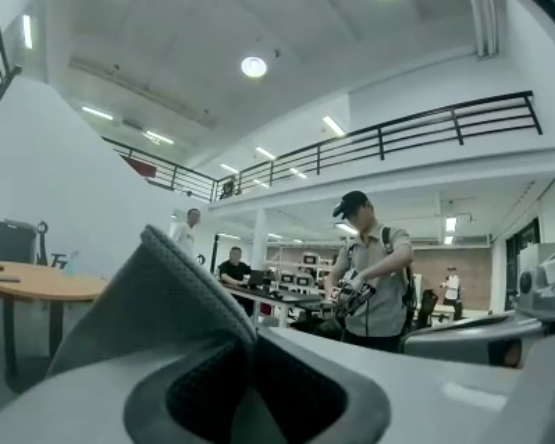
- distance from camera to the point at [237, 27]: 3.43 m
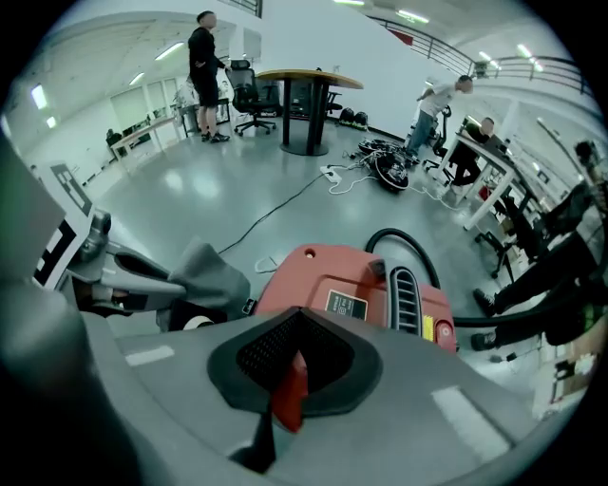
- distance from camera to the point at [301, 153]: 1.31 m
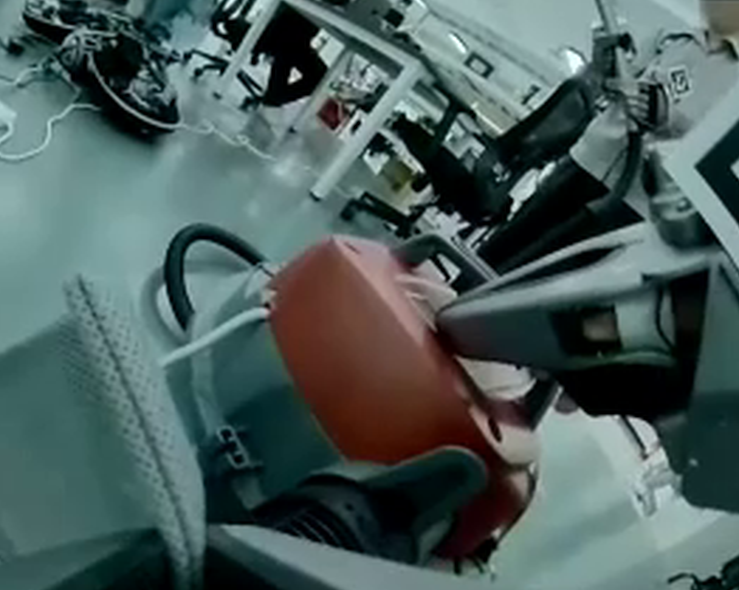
- distance from camera to the point at [514, 286]: 0.21 m
